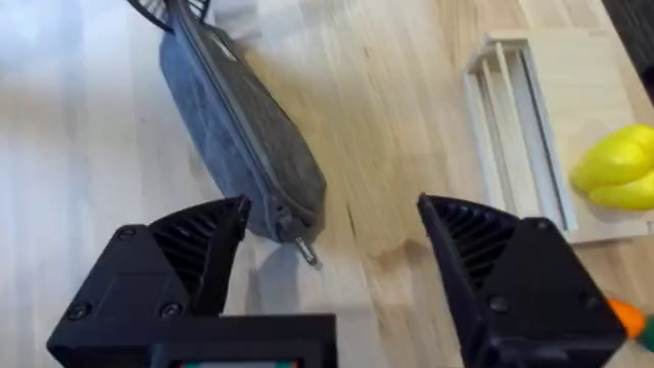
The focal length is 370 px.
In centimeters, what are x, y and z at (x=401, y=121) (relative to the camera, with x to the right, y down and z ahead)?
(6.8, -5.6, 36.5)

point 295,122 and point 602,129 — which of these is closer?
point 602,129

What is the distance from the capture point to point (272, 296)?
32.5 centimetres

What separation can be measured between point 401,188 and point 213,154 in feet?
0.555

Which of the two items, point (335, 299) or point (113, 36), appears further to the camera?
point (113, 36)

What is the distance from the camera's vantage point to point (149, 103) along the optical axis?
375 mm

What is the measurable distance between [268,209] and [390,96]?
0.183 metres

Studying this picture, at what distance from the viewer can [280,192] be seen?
0.855ft

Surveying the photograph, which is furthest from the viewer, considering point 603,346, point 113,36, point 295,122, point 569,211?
point 113,36

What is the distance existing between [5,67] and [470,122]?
0.480m

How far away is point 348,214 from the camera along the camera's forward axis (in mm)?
342

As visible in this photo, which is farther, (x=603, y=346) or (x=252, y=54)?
(x=252, y=54)

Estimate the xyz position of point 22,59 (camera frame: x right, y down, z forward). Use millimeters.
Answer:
(-324, -125, 392)

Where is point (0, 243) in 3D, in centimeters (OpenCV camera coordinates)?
(-30.2, 6.0, 34.1)

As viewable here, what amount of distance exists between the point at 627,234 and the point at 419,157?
16.9cm

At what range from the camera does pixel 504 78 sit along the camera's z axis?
0.311 metres

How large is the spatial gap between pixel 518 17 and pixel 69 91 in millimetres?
471

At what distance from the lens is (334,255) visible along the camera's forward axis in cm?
33.3

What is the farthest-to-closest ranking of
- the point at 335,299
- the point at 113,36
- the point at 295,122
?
the point at 113,36 > the point at 295,122 > the point at 335,299

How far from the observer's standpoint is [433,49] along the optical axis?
1.261 ft

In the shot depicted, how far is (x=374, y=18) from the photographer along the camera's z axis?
396 mm

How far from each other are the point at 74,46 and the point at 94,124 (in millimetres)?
97

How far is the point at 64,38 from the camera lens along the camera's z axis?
1.306 ft
